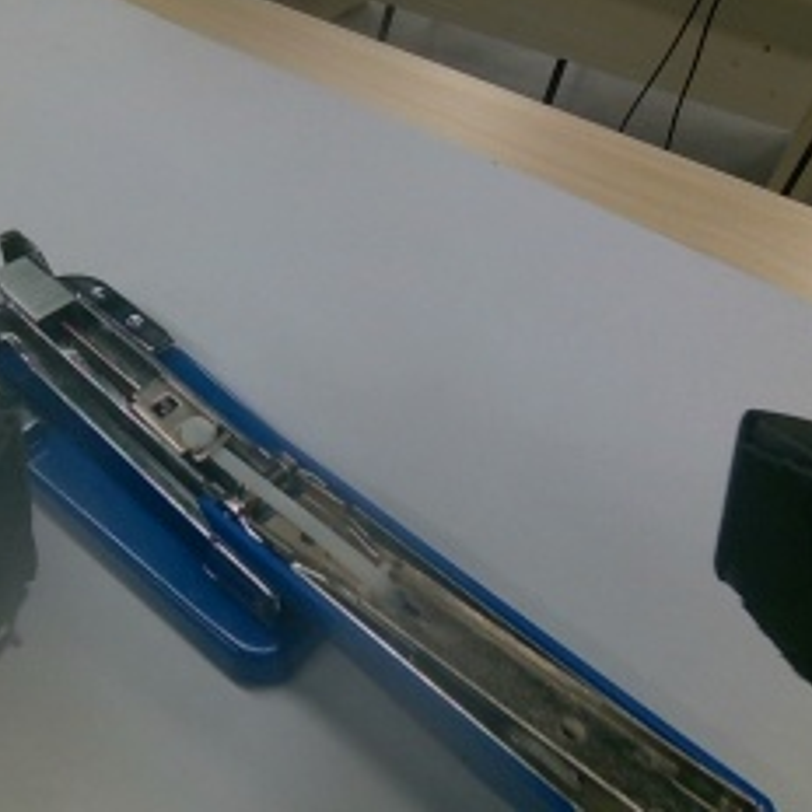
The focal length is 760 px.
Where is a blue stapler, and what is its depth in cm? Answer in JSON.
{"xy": [264, 558], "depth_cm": 15.6}
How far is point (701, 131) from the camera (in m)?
1.281
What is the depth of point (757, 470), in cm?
8.6
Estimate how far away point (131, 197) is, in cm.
28.4
